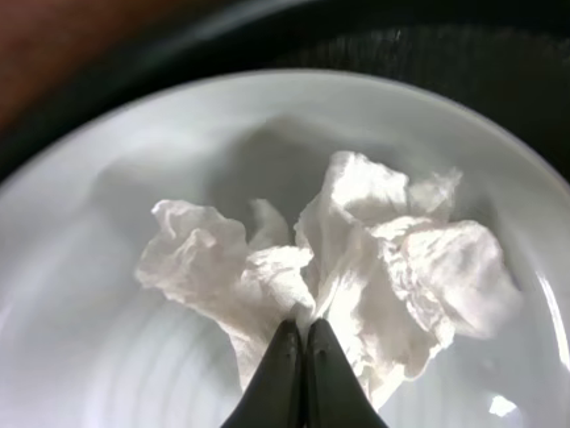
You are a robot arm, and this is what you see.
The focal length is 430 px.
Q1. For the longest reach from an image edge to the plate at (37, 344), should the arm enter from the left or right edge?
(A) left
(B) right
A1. B

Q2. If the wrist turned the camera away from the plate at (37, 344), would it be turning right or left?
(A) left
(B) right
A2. B

